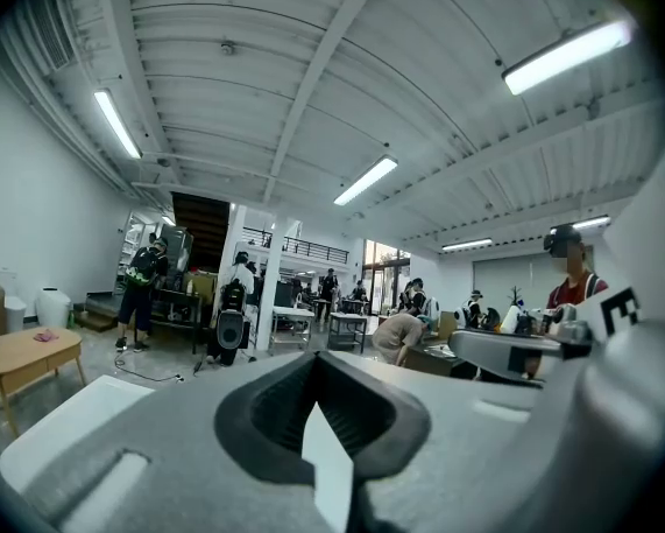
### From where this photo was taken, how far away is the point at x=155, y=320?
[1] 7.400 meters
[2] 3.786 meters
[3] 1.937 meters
3

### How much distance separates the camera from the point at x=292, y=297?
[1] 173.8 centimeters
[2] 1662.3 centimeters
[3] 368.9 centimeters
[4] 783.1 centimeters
3

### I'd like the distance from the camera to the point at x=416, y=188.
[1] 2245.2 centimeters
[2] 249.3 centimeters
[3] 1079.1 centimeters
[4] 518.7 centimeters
2

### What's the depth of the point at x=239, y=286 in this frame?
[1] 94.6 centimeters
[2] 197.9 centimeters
2

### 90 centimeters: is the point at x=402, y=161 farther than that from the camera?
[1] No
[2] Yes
2

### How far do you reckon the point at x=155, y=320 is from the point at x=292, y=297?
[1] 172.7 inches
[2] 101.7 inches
2

